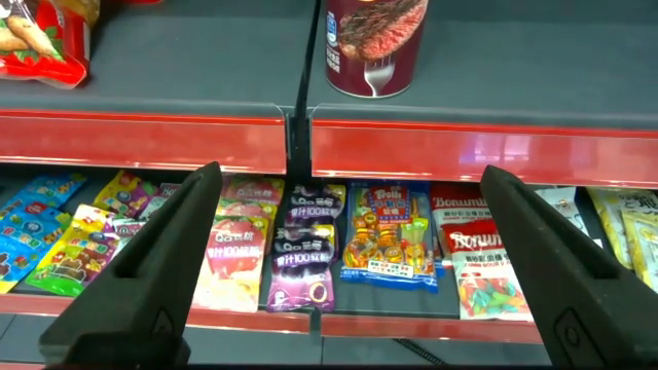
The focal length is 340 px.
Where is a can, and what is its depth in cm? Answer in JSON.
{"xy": [373, 26], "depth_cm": 20.2}
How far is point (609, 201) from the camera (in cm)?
66.8
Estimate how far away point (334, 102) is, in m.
0.237
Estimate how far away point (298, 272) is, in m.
0.579
